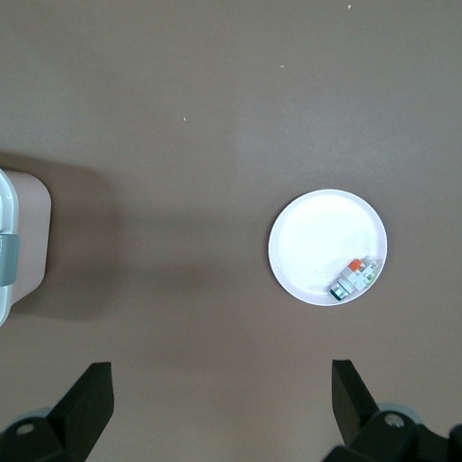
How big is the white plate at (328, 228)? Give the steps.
Real size ≈ 18.5 cm
Opposite edges: (269, 247), (386, 247)
Apparent size = 386 − 269 = 117 px
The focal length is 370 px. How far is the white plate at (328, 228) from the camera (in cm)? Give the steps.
Distance = focal length × real size / apparent size = 370 × 18.5 / 117 = 58.5 cm
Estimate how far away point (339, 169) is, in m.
0.580
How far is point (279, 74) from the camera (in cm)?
56.2
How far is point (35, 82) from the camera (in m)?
0.572
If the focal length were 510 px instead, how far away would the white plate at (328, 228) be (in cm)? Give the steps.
Distance = focal length × real size / apparent size = 510 × 18.5 / 117 = 80.6 cm
